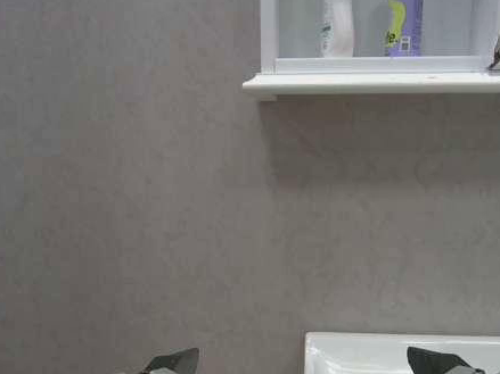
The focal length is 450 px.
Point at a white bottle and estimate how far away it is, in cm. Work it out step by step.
Location: (338, 31)
Edge pixels: (324, 15), (352, 15)
Size in pixels = 352 - 324 = 28 px
Actual size ≈ 3.5 cm
Distance = focal length · actual size / size in pixels = 450 · 3.5 / 28 = 56.2 cm
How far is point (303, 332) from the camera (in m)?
0.749
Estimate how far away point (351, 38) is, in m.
0.563
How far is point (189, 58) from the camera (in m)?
0.659
